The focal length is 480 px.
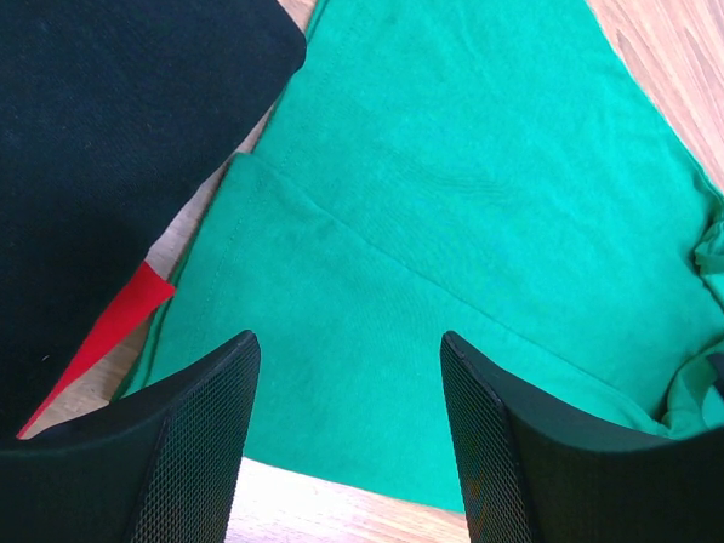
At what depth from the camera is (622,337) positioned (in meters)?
0.363

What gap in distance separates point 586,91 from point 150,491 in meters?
0.344

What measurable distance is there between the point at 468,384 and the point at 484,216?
191 millimetres

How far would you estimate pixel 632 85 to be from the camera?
0.345 meters

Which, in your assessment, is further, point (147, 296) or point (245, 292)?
point (245, 292)

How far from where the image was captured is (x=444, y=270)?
267 millimetres

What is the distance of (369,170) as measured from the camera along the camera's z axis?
0.238m

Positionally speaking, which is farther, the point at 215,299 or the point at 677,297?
the point at 677,297

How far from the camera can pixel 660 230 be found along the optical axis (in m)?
0.379

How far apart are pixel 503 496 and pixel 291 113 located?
0.184 m

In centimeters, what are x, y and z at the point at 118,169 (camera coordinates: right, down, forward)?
(-6.0, -2.5, 11.6)

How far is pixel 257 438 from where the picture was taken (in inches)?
8.53

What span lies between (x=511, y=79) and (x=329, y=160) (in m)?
0.134

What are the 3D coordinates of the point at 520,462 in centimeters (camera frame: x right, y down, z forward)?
(2.4, 2.8, 6.9)

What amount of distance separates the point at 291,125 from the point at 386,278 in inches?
3.48

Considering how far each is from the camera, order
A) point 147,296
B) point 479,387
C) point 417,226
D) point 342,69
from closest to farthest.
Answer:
point 479,387, point 147,296, point 342,69, point 417,226

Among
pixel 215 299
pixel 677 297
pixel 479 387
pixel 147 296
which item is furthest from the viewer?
pixel 677 297

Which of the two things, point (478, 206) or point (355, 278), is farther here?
point (478, 206)

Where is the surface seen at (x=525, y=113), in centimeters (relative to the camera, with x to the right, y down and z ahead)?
(10.0, -9.7, 29.1)

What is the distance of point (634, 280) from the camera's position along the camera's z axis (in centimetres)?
36.6

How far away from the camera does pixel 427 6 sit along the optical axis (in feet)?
0.818

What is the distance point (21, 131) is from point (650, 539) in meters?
0.129

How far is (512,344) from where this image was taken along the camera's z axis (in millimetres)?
301
